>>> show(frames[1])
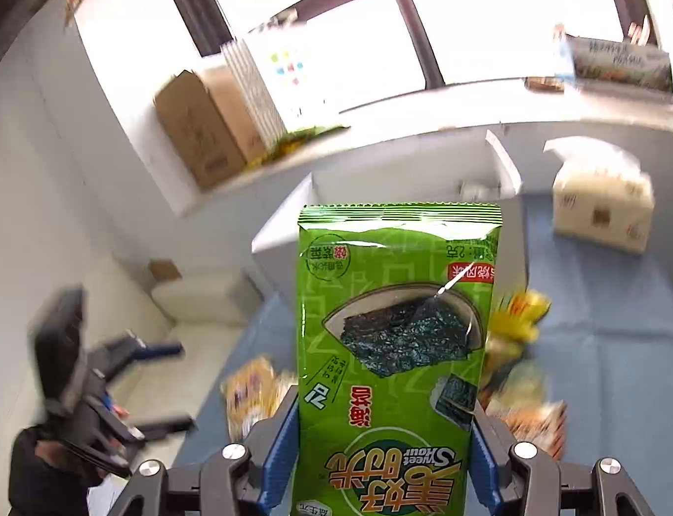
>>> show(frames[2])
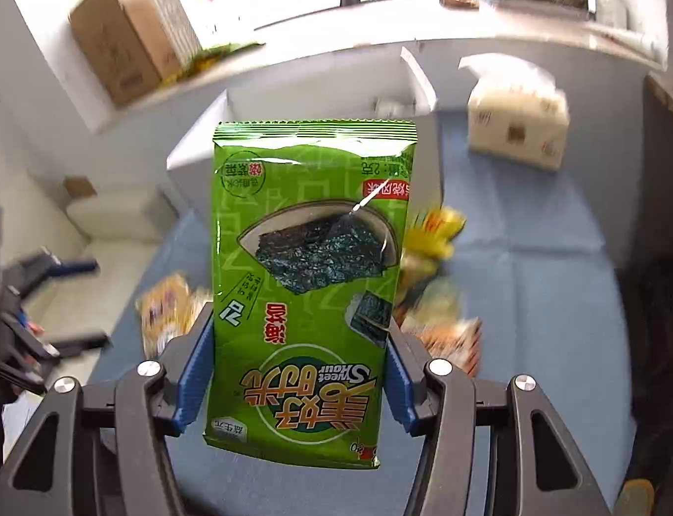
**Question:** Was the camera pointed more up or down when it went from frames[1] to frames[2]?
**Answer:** down

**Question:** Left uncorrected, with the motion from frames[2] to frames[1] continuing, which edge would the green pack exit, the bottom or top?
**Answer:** bottom

